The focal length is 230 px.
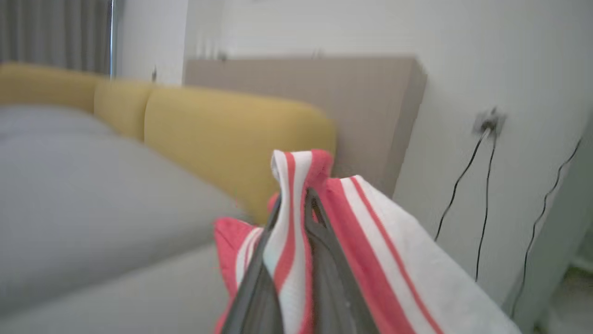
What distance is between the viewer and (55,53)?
7.410 feet

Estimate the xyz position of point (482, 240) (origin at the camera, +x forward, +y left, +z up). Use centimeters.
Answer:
(84.4, -71.5, -24.2)

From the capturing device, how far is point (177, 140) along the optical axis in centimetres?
105.4

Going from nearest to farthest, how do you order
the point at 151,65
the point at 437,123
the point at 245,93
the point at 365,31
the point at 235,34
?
the point at 437,123 < the point at 365,31 < the point at 245,93 < the point at 235,34 < the point at 151,65

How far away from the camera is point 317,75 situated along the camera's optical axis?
3.057 feet

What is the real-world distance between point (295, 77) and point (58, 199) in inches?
34.89

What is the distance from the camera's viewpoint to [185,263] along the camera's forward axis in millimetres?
338

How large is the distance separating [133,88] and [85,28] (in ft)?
6.582

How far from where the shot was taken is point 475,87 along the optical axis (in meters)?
0.820

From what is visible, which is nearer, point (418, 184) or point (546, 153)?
point (546, 153)

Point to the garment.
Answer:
[292, 222]

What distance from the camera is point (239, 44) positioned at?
5.146 feet

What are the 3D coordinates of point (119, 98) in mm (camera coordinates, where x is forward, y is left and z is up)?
(1522, 1224, 546)

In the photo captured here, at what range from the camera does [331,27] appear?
114.1 centimetres

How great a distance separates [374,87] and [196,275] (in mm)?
784

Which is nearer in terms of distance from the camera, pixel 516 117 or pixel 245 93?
pixel 516 117

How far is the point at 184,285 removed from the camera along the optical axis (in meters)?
0.288

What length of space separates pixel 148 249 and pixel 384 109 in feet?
2.597
